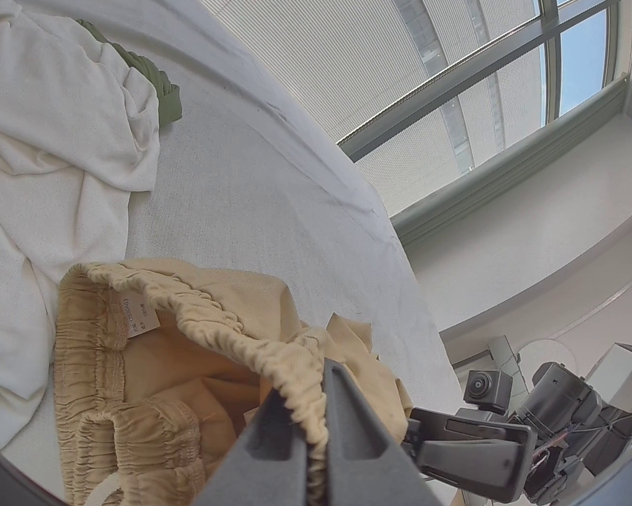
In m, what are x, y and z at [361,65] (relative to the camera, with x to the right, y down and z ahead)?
(0.235, -0.933, 1.057)

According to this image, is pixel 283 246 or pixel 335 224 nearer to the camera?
pixel 283 246

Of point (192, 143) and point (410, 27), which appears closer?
point (192, 143)

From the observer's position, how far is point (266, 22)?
0.802 m

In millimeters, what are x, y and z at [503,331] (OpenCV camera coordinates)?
(1706, 742, 1961)

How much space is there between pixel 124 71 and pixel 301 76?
1128 millimetres

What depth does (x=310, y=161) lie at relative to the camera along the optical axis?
63.3 centimetres

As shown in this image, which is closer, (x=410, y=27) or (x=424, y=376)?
(x=424, y=376)

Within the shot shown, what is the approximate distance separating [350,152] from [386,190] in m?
0.449

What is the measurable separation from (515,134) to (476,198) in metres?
0.575

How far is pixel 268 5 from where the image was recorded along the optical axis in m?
0.744

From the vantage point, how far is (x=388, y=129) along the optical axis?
1286 millimetres

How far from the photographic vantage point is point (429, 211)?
178.8 cm

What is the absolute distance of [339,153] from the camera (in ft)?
3.722

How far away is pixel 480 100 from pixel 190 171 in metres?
1.719

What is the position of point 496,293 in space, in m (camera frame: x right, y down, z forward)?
(1.364, 0.331, 1.684)

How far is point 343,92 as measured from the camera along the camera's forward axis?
3.820ft

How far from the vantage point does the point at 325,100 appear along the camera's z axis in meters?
1.185

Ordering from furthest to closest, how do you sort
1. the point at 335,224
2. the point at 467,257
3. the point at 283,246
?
the point at 467,257 > the point at 335,224 > the point at 283,246

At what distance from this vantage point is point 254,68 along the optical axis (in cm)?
66.6

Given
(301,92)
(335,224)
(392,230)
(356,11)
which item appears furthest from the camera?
(392,230)

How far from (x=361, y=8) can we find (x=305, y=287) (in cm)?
125.0

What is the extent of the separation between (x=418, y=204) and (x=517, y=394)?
173.3 cm
